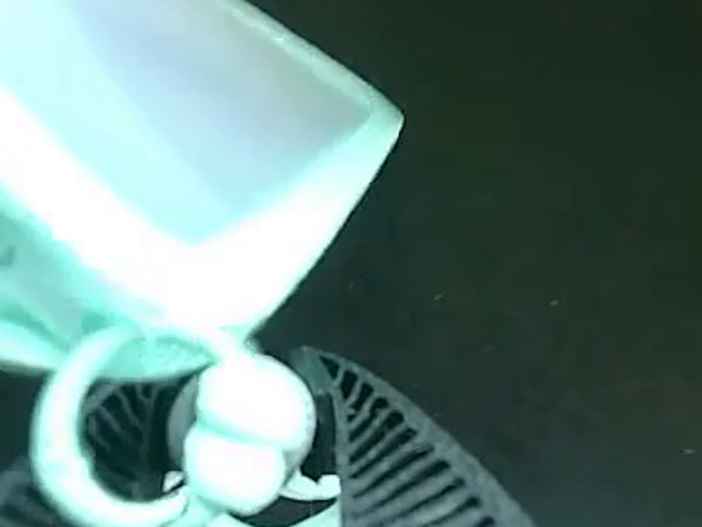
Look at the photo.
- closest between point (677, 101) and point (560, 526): point (560, 526)
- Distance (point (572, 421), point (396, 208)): 8.7 cm
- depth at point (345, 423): 11.3 cm
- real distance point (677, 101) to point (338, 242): 13.1 cm
